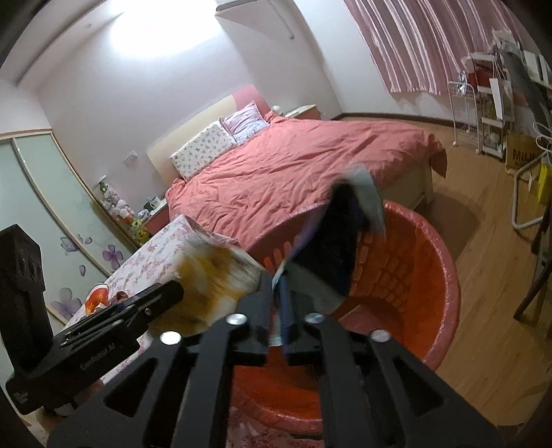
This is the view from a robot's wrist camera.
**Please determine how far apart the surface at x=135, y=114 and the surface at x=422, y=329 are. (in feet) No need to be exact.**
9

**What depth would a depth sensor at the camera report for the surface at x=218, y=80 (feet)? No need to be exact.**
6

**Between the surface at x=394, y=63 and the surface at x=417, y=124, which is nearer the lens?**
surface at x=394, y=63

